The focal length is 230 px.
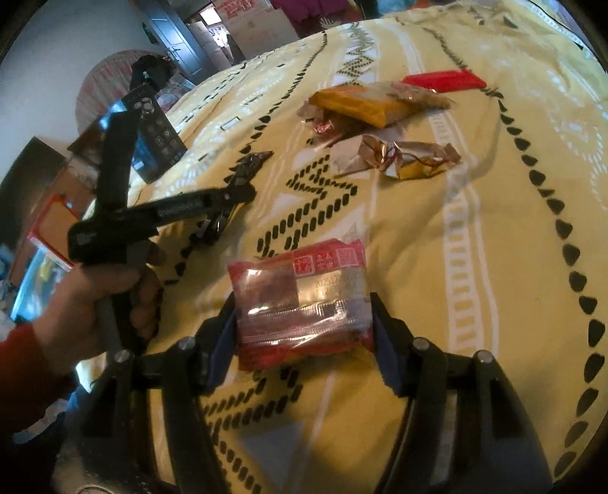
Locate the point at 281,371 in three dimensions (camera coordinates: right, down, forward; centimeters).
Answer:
(-1.0, 6.9, 10.9)

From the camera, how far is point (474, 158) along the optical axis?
0.438 feet

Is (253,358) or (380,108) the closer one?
(253,358)

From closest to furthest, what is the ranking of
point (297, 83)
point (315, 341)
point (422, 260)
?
point (315, 341) < point (422, 260) < point (297, 83)

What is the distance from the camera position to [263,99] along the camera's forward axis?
0.386 m

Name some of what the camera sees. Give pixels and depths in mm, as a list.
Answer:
- yellow bedspread (475,236): 109 mm
- red snack packet (300,304): 93 mm

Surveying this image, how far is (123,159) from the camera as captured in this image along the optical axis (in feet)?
0.401

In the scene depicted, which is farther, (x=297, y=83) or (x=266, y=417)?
(x=297, y=83)

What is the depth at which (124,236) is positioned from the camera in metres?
0.119

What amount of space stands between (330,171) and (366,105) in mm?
68

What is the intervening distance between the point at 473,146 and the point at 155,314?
30.6cm

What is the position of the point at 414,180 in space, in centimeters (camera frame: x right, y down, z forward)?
(8.0, -4.3, 14.7)

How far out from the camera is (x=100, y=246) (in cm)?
11.0

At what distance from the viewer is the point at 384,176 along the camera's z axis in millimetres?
161

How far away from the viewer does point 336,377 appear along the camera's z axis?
98 millimetres

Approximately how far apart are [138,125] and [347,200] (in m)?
0.167

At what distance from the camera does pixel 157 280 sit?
174mm

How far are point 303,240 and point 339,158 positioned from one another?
86 millimetres
